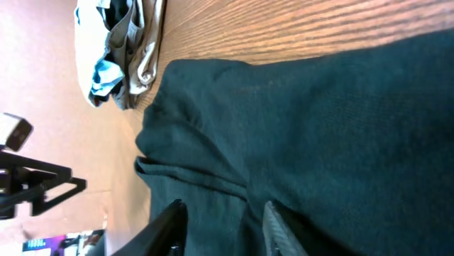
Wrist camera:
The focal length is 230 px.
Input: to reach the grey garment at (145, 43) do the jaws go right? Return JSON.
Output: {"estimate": false}
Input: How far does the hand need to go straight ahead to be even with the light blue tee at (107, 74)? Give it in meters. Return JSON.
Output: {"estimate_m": 0.329}
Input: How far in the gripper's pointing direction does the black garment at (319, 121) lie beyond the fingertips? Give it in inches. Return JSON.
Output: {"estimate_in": 0.7}
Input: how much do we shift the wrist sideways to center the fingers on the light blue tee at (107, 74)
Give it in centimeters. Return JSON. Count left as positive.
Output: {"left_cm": 20.8}
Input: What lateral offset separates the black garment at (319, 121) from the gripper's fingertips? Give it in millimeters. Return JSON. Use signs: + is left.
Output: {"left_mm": -40}
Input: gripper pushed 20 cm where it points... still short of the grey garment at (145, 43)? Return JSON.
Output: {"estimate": true}
